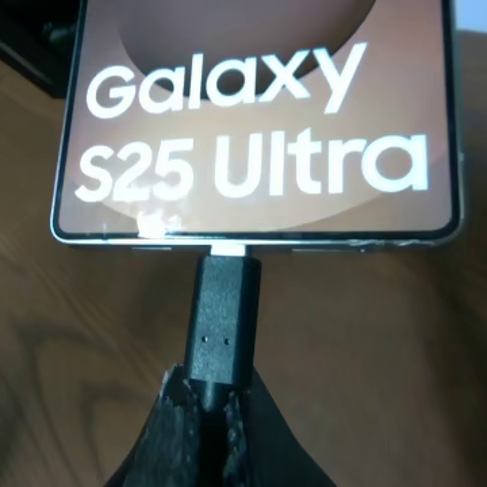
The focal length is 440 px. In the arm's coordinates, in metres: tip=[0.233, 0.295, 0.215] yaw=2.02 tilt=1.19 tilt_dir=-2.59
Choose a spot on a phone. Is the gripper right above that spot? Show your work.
Phone: at (260, 129)
Where the gripper would land: (199, 402)
Gap right in the picture ≈ 0.023 m
Gap up in the picture ≈ 0.034 m
Picture right, in the arm's axes = (cos(yaw), sin(yaw)) = (cos(2.02), sin(2.02)) = (-0.434, 0.901)
Picture up, in the arm's axes = (-sin(yaw), cos(yaw)) = (-0.901, -0.434)
Move = gap right × picture right + gap up × picture up = 0.023 × (-0.434, 0.901) + 0.034 × (-0.901, -0.434) = (-0.041, 0.006) m
Goal = tip + move = (0.233, 0.295) + (-0.041, 0.006) = (0.192, 0.301) m
Length of the move = √((-0.041)² + 0.006²) = 0.041 m
Lined up (within 0.02 m)? 0.041 ≥ 0.02, so no
